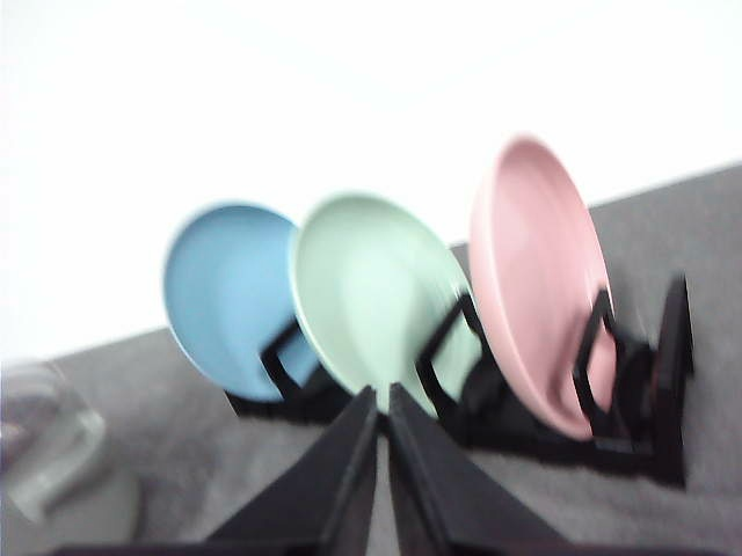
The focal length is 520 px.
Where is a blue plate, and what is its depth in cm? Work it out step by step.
Pixel: (227, 286)
Opposite edges: (227, 390), (230, 205)
Size in the image = sqrt((230 - 227)^2 + (390 - 205)^2) = 185 px
Real size: about 18.6 cm
Distance = focal length * real size / size in the image = 520 * 18.6 / 185 = 52.3 cm
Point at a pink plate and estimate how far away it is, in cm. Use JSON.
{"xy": [537, 263], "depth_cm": 40.7}
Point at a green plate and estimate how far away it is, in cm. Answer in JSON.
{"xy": [377, 280], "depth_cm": 46.9}
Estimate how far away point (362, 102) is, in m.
0.695
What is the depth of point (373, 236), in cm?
48.1
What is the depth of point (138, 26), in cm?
67.0
